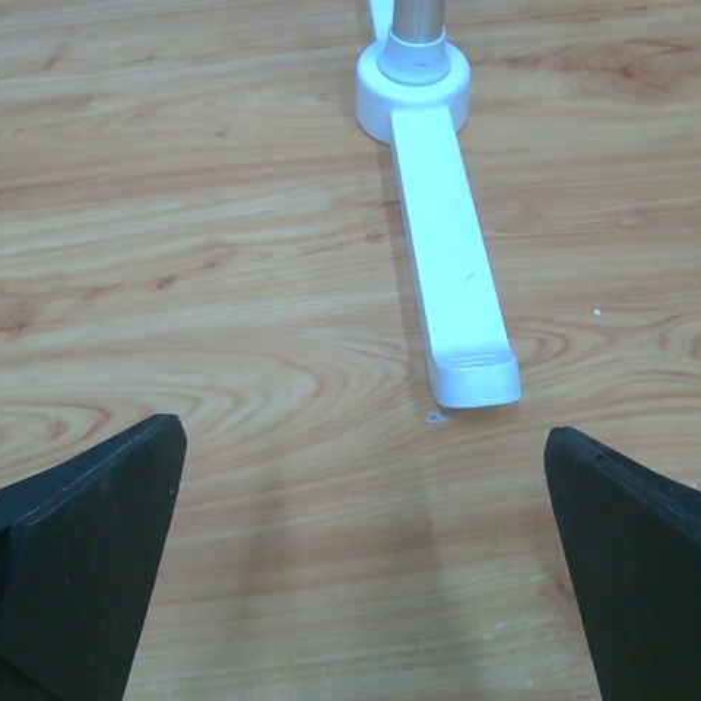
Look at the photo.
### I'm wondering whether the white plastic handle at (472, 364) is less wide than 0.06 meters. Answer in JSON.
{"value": true}

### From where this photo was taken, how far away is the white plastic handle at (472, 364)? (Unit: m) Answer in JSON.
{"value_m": 0.219}

